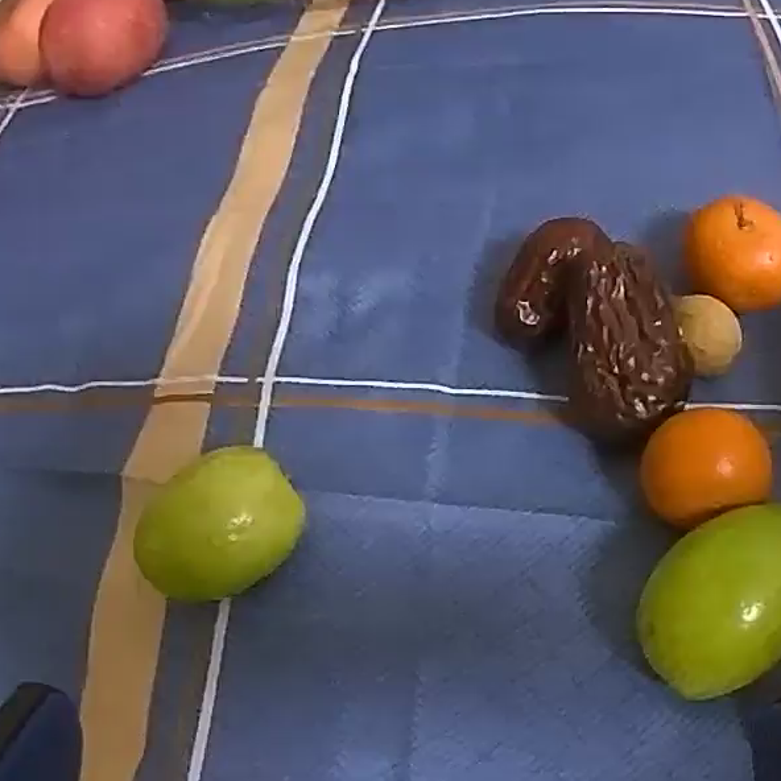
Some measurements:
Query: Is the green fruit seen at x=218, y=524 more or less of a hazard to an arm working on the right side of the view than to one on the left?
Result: Less
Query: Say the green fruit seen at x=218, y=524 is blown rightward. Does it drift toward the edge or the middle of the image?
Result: The middle
